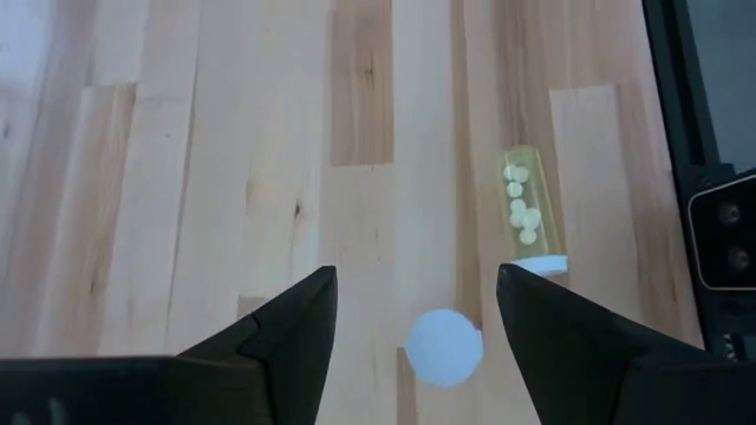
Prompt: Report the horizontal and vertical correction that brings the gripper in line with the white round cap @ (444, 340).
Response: 1.2 centimeters to the right and 3.1 centimeters down should do it.

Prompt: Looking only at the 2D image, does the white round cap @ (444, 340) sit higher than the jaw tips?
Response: No.

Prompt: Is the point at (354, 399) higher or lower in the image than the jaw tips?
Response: The point at (354, 399) is lower in the image.

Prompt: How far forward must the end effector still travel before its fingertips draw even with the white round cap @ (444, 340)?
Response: 1.4 centimeters or so.

